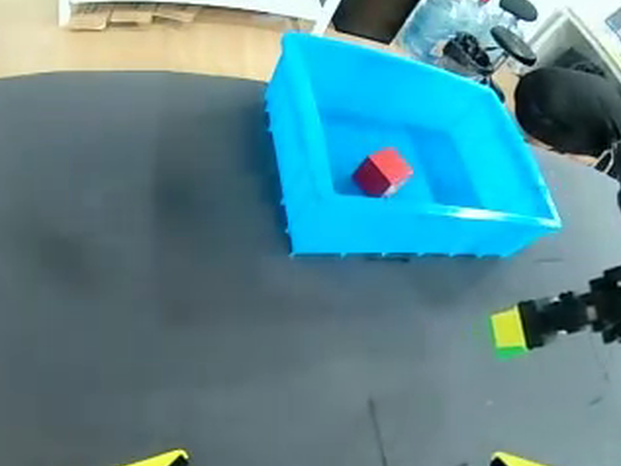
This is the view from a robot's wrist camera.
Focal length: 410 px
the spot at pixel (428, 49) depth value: 193.2 centimetres
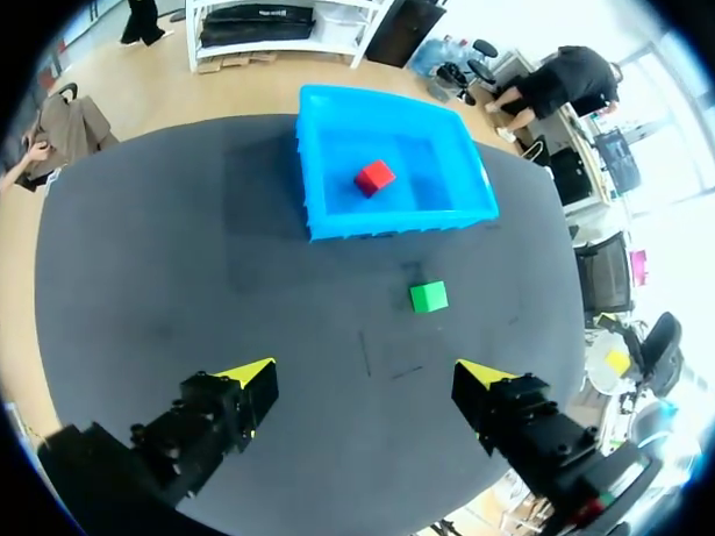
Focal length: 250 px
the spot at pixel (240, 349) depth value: 20.7 centimetres
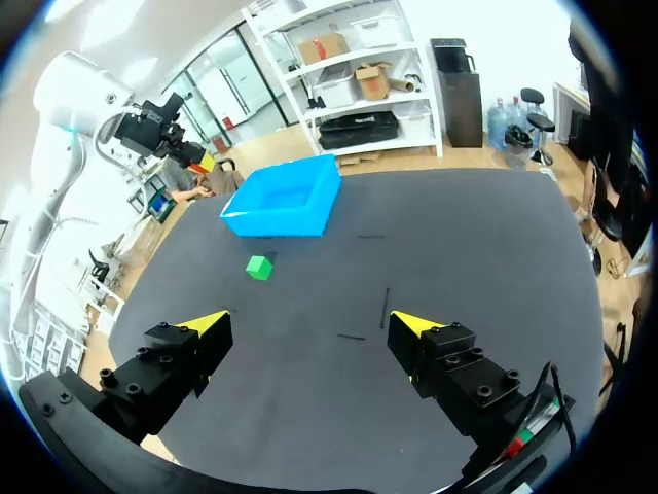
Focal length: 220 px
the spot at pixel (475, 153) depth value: 136.0 centimetres
